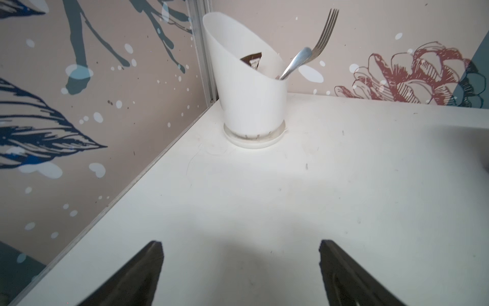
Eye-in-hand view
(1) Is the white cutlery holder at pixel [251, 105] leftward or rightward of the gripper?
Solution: right
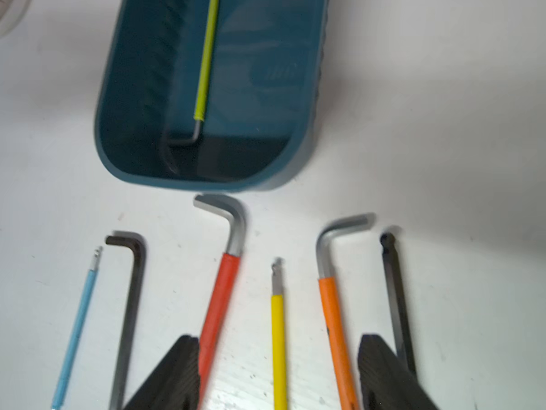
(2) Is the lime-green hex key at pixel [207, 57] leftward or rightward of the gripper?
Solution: left
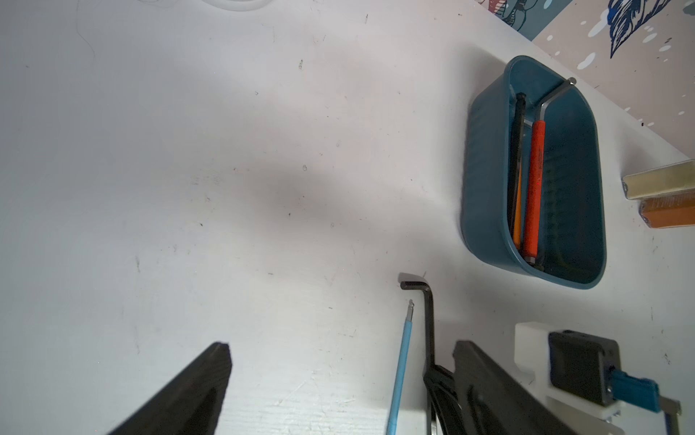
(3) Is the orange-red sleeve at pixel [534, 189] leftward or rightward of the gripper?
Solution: right
